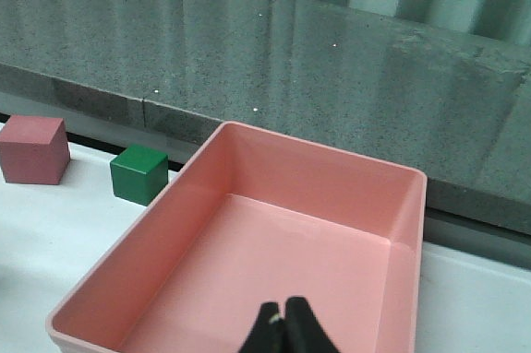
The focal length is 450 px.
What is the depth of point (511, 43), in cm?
97.5
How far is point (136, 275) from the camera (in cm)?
39.4
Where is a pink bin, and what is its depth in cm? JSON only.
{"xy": [265, 267], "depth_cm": 49.0}
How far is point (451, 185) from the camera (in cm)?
50.9
